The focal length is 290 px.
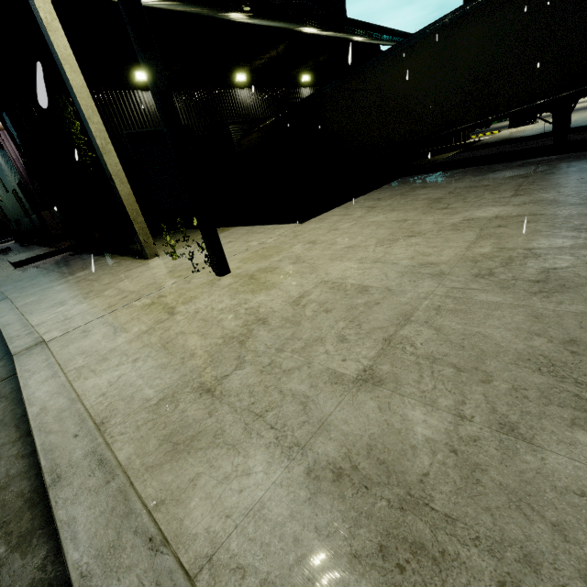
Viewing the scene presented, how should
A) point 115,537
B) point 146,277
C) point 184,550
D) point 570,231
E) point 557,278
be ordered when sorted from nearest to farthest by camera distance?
point 184,550 < point 115,537 < point 557,278 < point 570,231 < point 146,277

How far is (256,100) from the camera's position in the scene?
15375 millimetres

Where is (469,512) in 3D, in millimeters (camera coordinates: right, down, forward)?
(678, 844, 1133)

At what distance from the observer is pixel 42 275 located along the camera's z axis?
8203 mm

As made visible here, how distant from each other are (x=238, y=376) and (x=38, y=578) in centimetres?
137

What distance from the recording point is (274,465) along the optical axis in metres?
1.49

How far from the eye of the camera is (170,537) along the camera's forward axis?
1.29 m

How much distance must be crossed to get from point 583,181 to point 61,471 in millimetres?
7451

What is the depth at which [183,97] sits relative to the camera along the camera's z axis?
12.7m

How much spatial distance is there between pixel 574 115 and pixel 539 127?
4.91 metres

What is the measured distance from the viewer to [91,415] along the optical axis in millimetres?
2180

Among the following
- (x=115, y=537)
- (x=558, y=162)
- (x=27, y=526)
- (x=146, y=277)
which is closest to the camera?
(x=115, y=537)

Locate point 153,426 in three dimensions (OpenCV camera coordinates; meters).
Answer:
(-0.92, 0.87, 1.93)

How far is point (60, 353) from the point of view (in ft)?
10.8

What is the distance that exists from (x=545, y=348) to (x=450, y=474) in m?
1.10

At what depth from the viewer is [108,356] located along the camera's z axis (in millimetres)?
2965

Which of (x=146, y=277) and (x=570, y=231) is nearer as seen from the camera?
(x=570, y=231)

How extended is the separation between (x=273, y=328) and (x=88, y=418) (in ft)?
5.06

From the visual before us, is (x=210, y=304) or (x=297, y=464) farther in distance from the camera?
(x=210, y=304)

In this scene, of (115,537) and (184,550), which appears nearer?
(184,550)

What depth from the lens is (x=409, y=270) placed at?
3.22 meters

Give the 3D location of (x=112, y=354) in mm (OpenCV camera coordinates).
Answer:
(-1841, 620, 2982)

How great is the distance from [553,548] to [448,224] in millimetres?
4121
